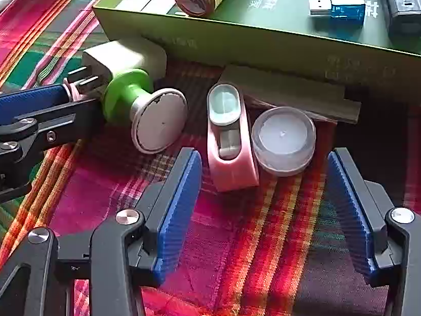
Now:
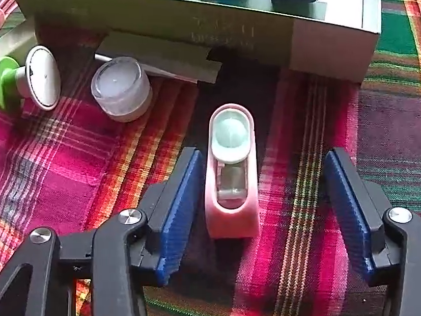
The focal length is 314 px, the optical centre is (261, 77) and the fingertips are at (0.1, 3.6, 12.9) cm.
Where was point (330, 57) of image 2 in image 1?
out of view
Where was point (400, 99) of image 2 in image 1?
out of view
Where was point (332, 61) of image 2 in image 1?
out of view
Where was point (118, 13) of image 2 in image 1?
[237, 46]
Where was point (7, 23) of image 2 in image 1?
[86, 44]
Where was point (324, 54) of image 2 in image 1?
out of view
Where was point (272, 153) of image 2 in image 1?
[411, 188]
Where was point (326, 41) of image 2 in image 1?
out of view
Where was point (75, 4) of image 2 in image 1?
[182, 33]
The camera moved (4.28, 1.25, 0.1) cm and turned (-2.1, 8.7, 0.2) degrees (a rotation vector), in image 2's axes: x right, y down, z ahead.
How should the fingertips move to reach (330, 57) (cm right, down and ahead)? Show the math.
Same point in image 1: out of view, so can't triangulate
Estimated depth ≈ 14.1 cm
Right of the camera = (x - centre x) · depth / focal length = (330 - 261) · 14.1 / 314 = 3.1 cm
Down from the camera = (y - centre y) · depth / focal length = (57 - 77) · 14.1 / 314 = -0.9 cm
Offset = (right, down, depth) - fingertips = (3.1, -0.9, 14.1) - (0.1, 3.6, 12.9) = (3.0, -4.5, 1.2) cm
Would the fingertips close on that exact spot? no
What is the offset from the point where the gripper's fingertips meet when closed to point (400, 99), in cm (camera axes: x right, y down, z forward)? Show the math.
Same point in image 1: out of view, so can't triangulate
Estimated depth ≈ 14.5 cm
Right of the camera ≈ 7.0 cm
Down from the camera ≈ 1.1 cm
Offset = (right, down, depth) - fingertips = (7.0, 1.1, 14.5) - (0.1, 3.6, 12.9) = (6.9, -2.5, 1.6) cm
Would the fingertips close on that exact spot? no
